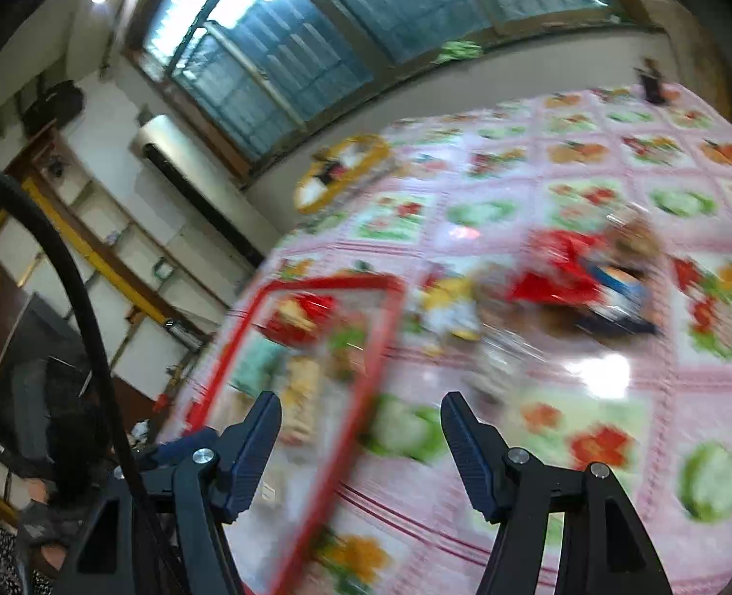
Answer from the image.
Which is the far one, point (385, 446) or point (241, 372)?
point (241, 372)
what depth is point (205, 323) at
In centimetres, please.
195.7
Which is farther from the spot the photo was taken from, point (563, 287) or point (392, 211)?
point (392, 211)
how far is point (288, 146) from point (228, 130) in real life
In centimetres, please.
66.0
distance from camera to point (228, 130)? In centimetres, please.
180.2
